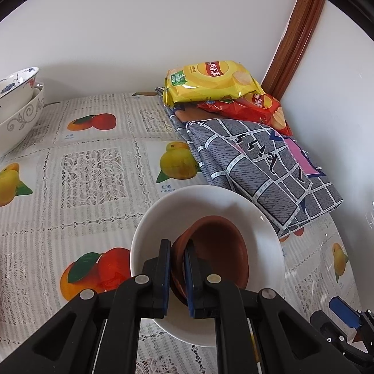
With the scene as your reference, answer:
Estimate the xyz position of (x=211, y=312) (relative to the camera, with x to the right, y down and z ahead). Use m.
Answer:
(0.011, 0.052, 0.060)

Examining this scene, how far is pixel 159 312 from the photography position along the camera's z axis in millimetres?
58

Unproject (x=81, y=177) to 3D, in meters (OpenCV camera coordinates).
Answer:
(-0.125, -0.013, 0.184)

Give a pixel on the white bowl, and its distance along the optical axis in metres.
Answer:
(202, 201), 0.147 metres

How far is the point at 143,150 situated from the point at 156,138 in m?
0.04

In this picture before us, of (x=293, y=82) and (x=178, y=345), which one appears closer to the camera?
(x=178, y=345)

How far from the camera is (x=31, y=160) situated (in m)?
0.17

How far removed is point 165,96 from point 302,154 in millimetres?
278

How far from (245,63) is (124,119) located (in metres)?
0.39

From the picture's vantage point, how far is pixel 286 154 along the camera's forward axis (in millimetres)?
273

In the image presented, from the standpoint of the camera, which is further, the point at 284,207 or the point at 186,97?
the point at 186,97

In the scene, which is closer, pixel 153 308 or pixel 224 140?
pixel 153 308

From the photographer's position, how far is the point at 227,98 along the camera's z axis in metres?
0.29

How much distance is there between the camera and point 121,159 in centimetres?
21.2

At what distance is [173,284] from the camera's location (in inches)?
3.84

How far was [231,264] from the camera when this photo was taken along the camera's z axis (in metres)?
0.13

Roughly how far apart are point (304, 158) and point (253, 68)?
328 millimetres

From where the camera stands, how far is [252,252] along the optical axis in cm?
14.4
